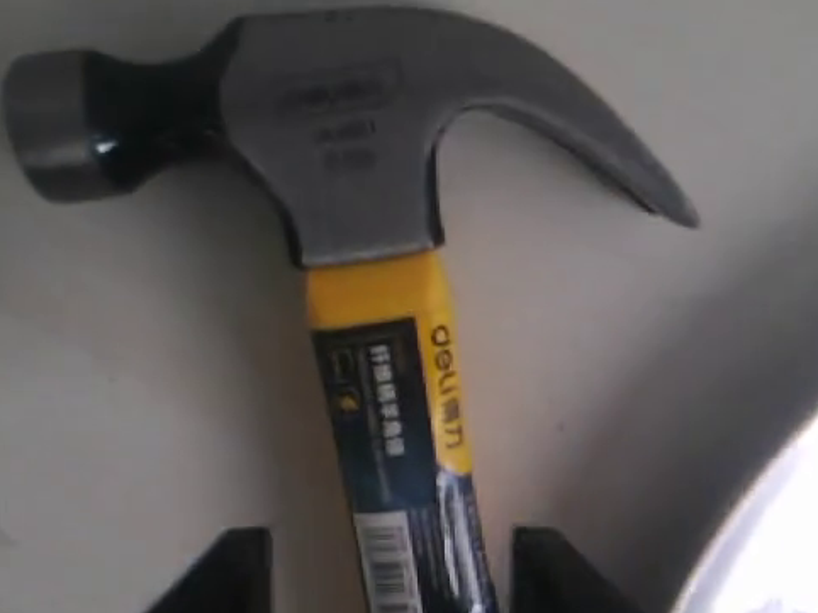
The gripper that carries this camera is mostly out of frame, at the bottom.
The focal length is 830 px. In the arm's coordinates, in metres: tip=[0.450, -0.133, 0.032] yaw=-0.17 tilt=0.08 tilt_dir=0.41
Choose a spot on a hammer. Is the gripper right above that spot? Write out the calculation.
Hammer: pixel (331, 102)
Spot straight below the gripper: (388, 506)
Error right in the image: about -0.008 m
Error up in the image: about 0.067 m
Image right, in the arm's axes = (cos(yaw), sin(yaw)) = (cos(-0.17), sin(-0.17)) = (0.986, -0.169)
Image up, in the arm's axes = (-sin(yaw), cos(yaw)) = (0.169, 0.986)
Move = error right * image right + error up * image up = -0.008 * (0.986, -0.169) + 0.067 * (0.169, 0.986) = (0.003, 0.067) m
Goal = tip + move = (0.450, -0.133) + (0.003, 0.067) = (0.453, -0.066) m
Length of the move = sqrt(0.003^2 + 0.067^2) = 0.067 m
Lined up (within 0.02 m)? 0.067 >= 0.02, so no
